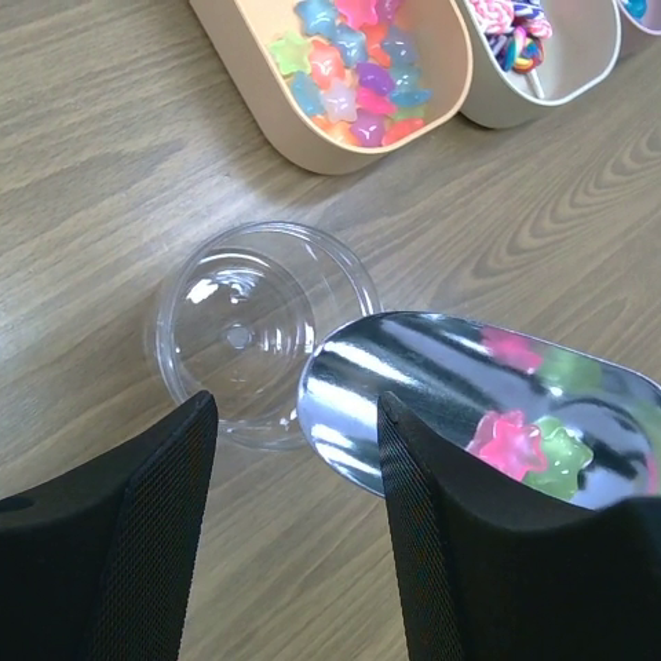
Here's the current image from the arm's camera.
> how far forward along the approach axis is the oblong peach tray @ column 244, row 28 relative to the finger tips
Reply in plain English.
Around 14.5 cm to go.
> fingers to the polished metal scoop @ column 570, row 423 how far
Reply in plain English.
8.4 cm from the fingertips.
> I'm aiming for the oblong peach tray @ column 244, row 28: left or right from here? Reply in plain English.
Pretty sure it's left.
